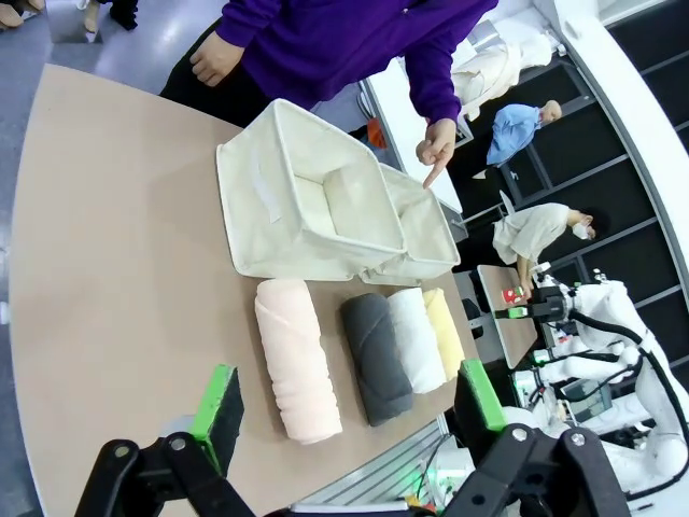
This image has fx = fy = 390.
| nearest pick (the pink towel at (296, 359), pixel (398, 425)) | The pink towel at (296, 359) |
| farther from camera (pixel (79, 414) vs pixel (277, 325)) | Pixel (277, 325) |
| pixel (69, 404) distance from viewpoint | 28.4 cm |
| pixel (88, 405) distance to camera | 30.0 cm |
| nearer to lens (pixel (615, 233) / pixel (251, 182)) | Pixel (251, 182) |
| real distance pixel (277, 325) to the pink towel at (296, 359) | 4.9 cm |
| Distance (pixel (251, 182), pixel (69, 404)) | 36.6 cm |
